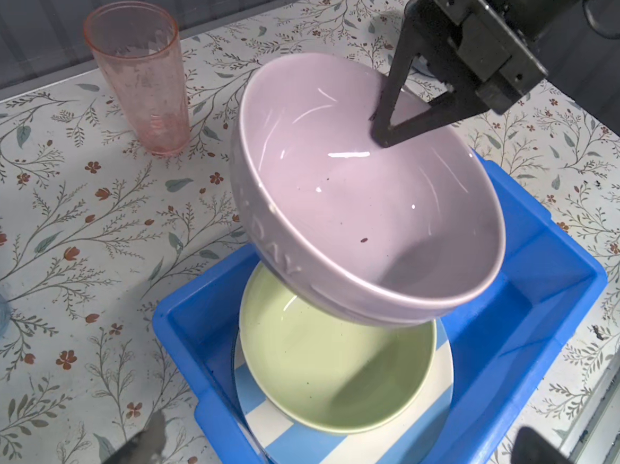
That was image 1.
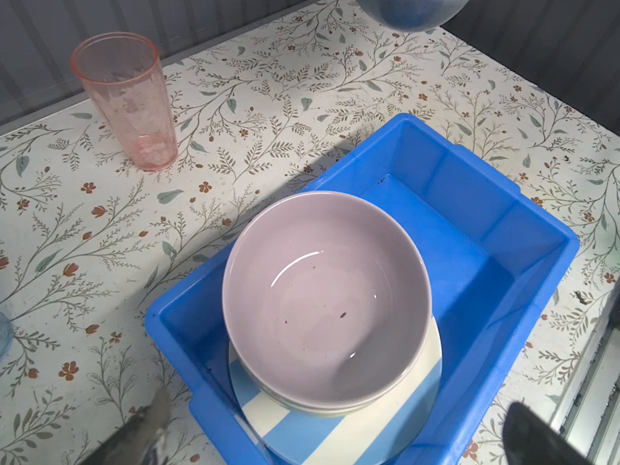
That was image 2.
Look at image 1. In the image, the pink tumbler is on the left.
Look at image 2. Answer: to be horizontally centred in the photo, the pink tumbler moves right.
